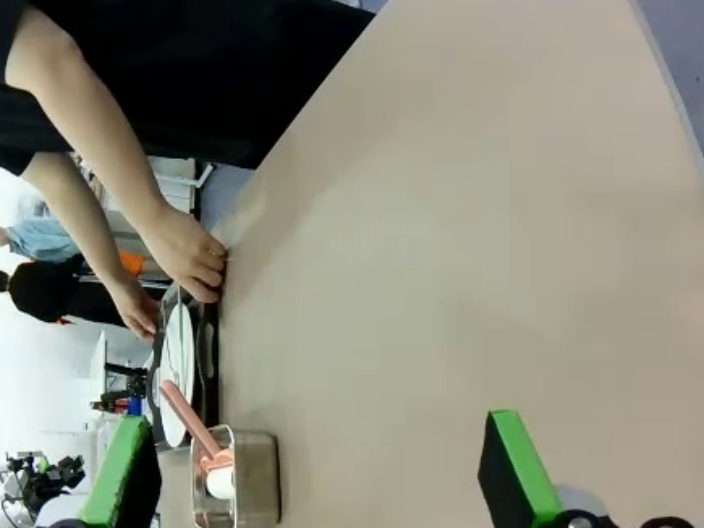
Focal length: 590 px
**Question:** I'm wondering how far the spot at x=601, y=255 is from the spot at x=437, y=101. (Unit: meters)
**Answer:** 0.202 m

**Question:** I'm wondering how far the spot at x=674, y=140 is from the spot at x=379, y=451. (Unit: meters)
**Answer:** 0.320 m

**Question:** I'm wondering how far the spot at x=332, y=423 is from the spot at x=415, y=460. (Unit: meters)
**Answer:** 0.133 m

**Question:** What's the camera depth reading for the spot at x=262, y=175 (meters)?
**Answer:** 0.764 m

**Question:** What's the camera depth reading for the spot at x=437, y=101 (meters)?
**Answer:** 0.441 m

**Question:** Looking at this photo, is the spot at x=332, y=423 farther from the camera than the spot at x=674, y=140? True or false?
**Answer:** True

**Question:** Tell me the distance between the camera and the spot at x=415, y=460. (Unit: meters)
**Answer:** 0.412 m

